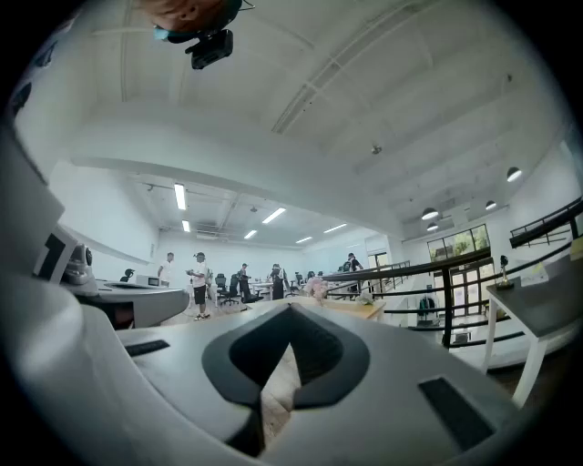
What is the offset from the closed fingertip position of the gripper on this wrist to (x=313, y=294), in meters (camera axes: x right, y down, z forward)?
(0.126, 0.278, 0.589)

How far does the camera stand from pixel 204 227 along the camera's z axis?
5.14 metres

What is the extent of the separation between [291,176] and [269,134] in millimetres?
753

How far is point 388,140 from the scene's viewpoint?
2.15m

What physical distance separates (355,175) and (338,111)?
1.84 metres

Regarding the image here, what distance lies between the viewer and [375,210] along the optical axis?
3589 millimetres

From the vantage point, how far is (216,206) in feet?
13.00

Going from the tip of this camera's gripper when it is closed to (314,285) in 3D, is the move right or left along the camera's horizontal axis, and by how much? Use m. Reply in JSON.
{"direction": "right", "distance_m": 0.131}

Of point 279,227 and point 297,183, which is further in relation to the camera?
point 279,227

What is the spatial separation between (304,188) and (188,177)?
1.51 metres

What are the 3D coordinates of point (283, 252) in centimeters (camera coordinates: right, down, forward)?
(-33.5, 85.6, 587.1)

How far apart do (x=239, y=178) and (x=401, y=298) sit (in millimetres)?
5153

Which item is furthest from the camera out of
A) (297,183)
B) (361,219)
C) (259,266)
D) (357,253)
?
(259,266)

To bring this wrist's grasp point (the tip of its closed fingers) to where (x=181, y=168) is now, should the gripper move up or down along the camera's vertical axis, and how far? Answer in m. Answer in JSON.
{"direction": "up", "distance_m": 0.670}

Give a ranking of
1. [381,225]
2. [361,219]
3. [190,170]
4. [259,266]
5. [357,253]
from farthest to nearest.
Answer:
[259,266]
[357,253]
[381,225]
[361,219]
[190,170]

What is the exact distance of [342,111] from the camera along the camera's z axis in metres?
1.69

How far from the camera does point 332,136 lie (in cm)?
219.3

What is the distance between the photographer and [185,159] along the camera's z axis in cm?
106.6

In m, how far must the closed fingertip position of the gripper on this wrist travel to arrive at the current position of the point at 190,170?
1.54

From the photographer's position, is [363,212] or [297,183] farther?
[363,212]

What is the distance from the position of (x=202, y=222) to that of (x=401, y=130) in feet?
21.80

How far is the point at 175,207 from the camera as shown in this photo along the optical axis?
11.769 ft

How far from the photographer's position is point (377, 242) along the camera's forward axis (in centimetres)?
455.3

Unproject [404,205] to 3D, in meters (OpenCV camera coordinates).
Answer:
(4.550, -1.108, 4.560)

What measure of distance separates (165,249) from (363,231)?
302.15 inches

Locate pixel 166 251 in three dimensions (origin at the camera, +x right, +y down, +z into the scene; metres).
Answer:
(-4.852, 0.734, 4.223)

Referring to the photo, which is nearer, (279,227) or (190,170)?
(190,170)
